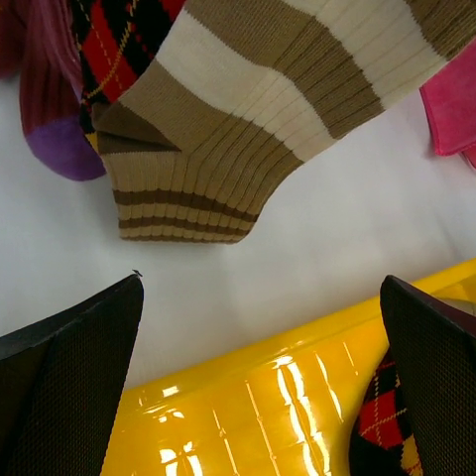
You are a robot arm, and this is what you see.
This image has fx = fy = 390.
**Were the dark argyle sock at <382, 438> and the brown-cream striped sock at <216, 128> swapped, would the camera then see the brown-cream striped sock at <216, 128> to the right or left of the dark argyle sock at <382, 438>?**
right

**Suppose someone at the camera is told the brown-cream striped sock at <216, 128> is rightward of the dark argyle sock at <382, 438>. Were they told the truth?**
no

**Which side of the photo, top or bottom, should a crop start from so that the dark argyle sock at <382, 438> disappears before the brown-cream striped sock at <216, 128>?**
bottom

